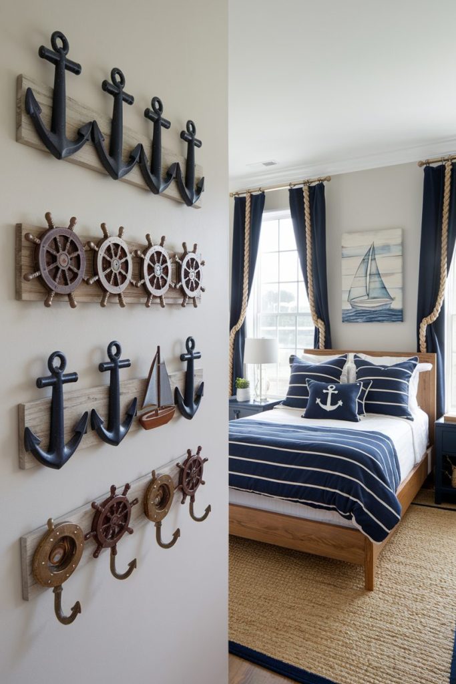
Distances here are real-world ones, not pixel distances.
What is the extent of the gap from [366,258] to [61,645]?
4.18m

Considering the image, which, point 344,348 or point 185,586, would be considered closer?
point 185,586

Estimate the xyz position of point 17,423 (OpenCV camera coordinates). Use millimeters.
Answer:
(-385, 148, 906)

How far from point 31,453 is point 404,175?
438 centimetres

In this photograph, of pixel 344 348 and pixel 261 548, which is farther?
pixel 344 348

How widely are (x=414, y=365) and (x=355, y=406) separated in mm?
750

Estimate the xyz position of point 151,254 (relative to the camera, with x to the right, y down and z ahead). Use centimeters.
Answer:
(-19, -21, 123)

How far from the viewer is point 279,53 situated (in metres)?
2.86

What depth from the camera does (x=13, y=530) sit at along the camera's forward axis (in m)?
0.90

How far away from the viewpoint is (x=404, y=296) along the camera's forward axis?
14.6 ft

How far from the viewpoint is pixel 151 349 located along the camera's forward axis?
128 centimetres

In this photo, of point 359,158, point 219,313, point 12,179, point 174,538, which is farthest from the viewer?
point 359,158

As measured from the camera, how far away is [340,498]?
2.53 meters

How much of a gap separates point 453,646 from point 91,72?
2464 mm

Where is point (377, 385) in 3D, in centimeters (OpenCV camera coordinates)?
(116, 34, 387)

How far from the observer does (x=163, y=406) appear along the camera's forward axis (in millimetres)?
1293

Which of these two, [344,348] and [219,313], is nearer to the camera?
[219,313]

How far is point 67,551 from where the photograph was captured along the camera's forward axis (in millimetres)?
997

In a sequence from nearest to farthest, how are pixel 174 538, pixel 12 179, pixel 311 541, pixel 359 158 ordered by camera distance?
pixel 12 179, pixel 174 538, pixel 311 541, pixel 359 158

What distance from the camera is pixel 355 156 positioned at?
14.8ft

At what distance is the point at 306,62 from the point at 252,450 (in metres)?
2.31

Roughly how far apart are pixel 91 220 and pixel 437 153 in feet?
13.2

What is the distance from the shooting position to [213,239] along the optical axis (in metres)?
1.55
